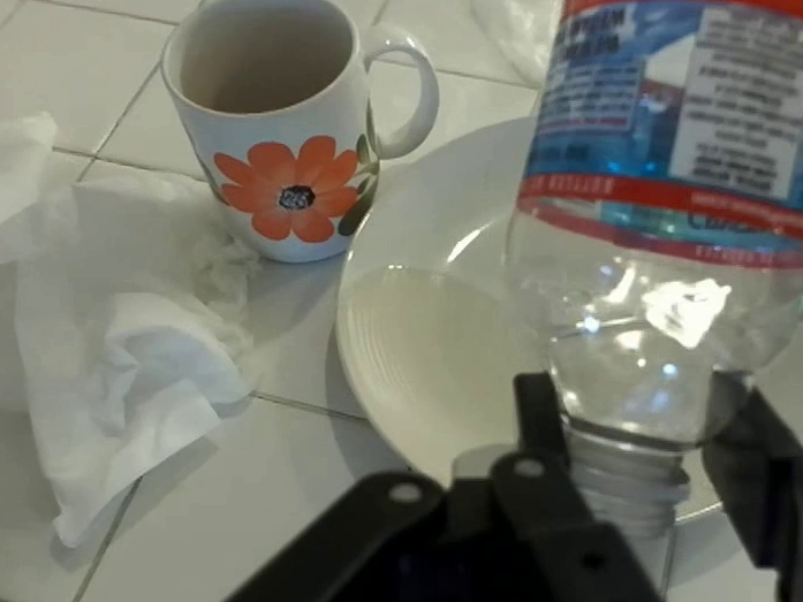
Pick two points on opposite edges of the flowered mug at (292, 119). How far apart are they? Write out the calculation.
Real size ≈ 10.6 cm
Edges: (172, 36), (378, 178)
Size in the image = √((378 − 172)² + (178 − 36)²) = 250 px
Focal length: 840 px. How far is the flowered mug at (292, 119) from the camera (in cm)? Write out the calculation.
Distance from the camera = focal length × real size ÷ size in the image = 840 × 10.6 ÷ 250 = 35.6 cm
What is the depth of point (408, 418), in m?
0.343
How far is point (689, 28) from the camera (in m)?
0.134
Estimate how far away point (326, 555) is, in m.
0.105
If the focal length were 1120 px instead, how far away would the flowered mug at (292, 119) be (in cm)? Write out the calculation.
Distance from the camera = focal length × real size ÷ size in the image = 1120 × 10.6 ÷ 250 = 47.5 cm
